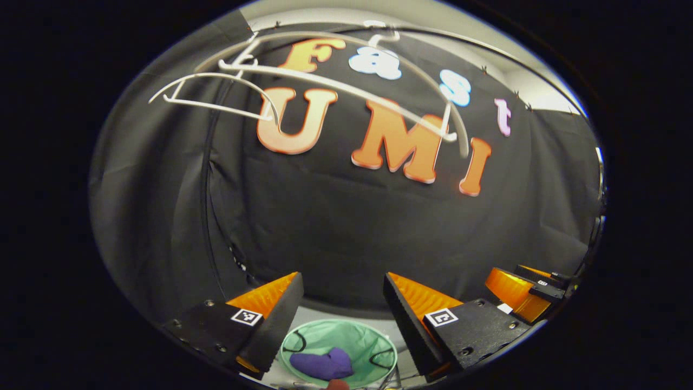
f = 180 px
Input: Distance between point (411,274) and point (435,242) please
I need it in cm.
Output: 24.0 centimetres
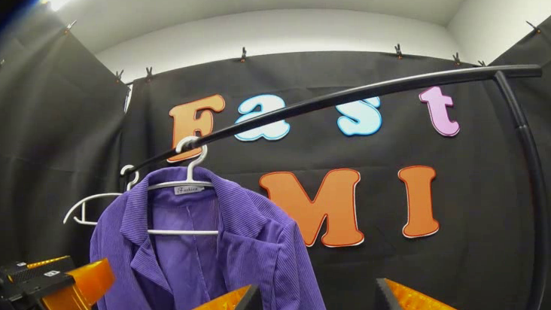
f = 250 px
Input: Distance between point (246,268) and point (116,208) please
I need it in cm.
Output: 29.8 centimetres
